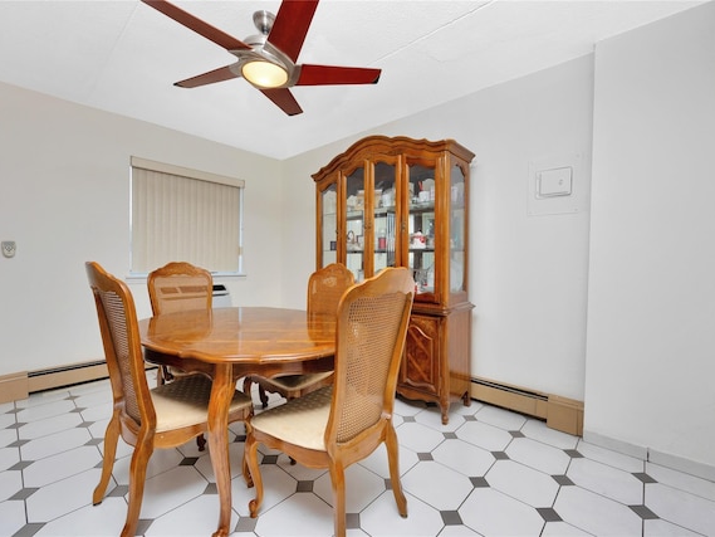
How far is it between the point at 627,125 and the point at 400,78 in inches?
59.1

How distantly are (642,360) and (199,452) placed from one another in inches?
103

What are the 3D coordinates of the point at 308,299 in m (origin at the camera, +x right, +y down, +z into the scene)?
(-0.38, 0.24, 2.53)

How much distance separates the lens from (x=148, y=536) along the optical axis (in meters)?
1.31

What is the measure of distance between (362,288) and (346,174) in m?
2.02

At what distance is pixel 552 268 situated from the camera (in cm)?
232

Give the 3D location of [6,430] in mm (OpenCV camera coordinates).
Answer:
(-2265, 1047, 2123)

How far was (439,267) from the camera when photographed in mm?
2366

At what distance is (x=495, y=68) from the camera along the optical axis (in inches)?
92.6

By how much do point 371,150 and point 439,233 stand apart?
0.88 metres

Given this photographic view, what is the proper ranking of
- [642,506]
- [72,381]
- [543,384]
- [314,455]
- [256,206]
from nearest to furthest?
[314,455] → [642,506] → [543,384] → [72,381] → [256,206]

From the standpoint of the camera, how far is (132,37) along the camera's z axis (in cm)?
204

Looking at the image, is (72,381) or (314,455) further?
(72,381)

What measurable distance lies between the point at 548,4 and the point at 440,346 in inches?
82.2

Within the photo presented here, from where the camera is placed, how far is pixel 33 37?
206 cm

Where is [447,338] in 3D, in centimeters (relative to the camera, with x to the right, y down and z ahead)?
(64, 49, 231)

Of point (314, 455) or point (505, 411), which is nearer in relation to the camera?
point (314, 455)

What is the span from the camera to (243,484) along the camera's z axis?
164cm

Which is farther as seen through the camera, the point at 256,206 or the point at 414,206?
the point at 256,206

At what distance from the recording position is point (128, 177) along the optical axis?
3147 millimetres

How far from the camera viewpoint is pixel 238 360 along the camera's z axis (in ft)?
3.94

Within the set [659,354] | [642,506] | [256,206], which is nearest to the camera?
[642,506]

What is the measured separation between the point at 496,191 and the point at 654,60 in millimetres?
1080
